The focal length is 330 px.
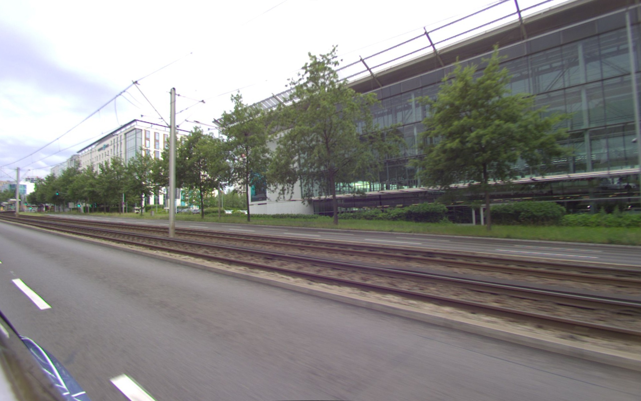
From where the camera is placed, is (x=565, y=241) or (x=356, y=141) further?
(x=356, y=141)

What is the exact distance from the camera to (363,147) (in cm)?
2582

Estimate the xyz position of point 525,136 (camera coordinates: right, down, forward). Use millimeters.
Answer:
(11459, -3333, 18208)

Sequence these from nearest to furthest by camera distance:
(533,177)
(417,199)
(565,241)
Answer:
(565,241) → (533,177) → (417,199)

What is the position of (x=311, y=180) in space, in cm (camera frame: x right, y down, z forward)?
(-39, -177, 3161)

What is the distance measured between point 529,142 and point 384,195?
22199 millimetres

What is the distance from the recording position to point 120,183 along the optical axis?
65041 mm

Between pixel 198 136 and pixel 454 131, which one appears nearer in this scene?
pixel 454 131

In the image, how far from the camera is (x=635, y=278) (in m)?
7.19

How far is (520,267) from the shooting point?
28.0ft

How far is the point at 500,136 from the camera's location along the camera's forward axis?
17.6 meters

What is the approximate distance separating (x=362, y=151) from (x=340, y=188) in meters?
4.48

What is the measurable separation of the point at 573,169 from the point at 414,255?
25887 millimetres

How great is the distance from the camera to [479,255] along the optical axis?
33.2 ft

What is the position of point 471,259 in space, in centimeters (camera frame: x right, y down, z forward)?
(447, 166, 952)

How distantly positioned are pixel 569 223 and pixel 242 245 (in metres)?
22.3

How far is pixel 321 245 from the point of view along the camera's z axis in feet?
43.6

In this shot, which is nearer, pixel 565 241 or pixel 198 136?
pixel 565 241

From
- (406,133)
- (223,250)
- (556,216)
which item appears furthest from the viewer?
(406,133)

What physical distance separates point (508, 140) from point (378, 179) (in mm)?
10159

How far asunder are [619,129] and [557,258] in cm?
2609

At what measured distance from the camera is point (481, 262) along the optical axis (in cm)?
922

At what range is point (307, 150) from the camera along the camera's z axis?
29.4 meters
